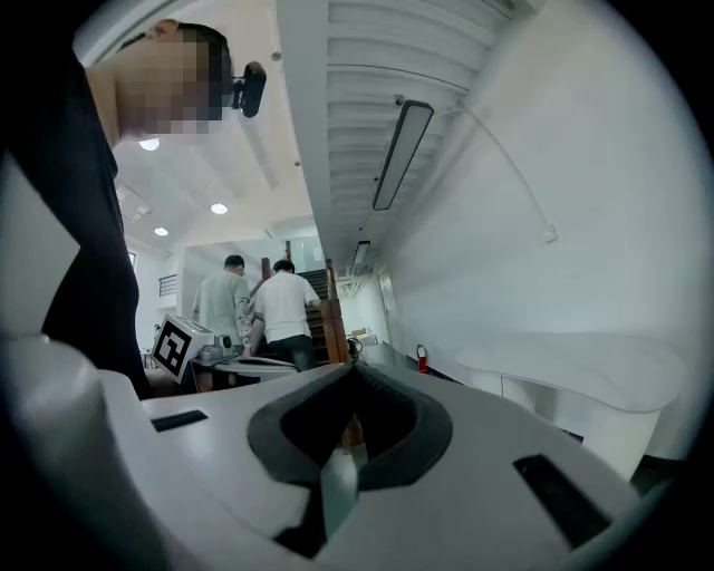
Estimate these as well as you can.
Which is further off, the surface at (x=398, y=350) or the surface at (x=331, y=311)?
The surface at (x=398, y=350) lies farther out.
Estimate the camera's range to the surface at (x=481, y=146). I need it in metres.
The camera is 0.85m from the surface at (x=481, y=146).
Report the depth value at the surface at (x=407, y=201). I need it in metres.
Depth: 2.15m.
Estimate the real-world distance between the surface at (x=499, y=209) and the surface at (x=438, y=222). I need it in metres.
The distance is about 0.74m.
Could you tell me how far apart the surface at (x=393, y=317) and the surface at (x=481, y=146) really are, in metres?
Straight line: 3.41m.
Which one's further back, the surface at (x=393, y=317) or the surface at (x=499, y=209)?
Probably the surface at (x=393, y=317).
